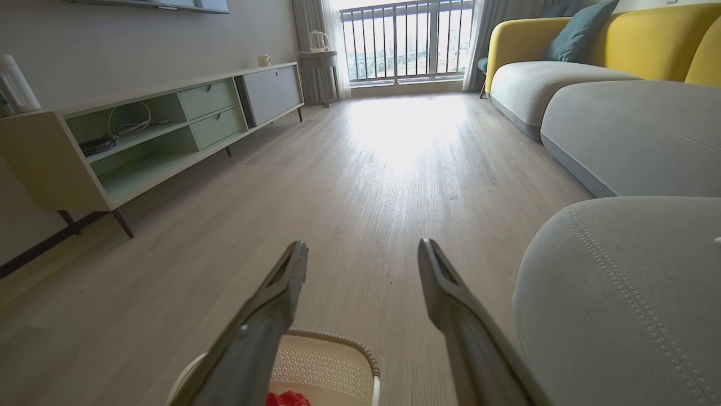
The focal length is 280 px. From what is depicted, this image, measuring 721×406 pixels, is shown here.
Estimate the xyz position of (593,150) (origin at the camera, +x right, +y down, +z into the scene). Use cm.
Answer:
(85.0, -18.5, 99.0)

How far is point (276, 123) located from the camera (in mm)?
2739

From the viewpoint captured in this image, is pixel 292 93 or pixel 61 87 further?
pixel 292 93

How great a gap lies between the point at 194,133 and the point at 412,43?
3.058 metres

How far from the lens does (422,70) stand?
363.1 cm

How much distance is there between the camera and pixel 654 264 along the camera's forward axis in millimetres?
285

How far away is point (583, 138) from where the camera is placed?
1057mm

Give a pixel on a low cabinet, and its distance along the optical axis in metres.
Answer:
(141, 136), 1.187 metres

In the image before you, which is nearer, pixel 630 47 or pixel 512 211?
pixel 512 211

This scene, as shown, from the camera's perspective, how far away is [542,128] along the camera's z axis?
4.633 feet

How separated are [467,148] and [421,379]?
4.482 ft

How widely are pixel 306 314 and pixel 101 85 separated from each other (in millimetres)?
1551

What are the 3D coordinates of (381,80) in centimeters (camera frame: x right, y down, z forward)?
(29.5, -160.9, 368.4)

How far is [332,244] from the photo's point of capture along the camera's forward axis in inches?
37.94

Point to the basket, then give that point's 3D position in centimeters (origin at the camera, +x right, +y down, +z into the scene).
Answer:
[332, 366], at (-4.5, 26.9, 45.3)

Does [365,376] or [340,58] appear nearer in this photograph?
[365,376]

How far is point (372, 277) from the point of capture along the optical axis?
80.7cm

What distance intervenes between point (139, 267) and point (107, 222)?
0.547 metres

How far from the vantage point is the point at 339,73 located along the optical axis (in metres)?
3.364
